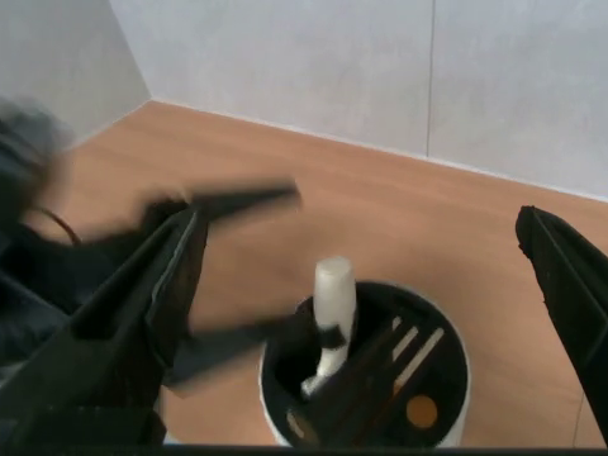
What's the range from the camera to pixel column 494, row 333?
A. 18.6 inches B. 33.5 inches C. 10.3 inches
A.
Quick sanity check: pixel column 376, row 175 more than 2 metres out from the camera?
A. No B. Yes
A.
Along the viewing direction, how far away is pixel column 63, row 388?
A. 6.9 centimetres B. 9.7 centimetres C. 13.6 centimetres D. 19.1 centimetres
A.
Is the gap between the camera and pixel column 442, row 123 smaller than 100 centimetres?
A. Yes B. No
A.
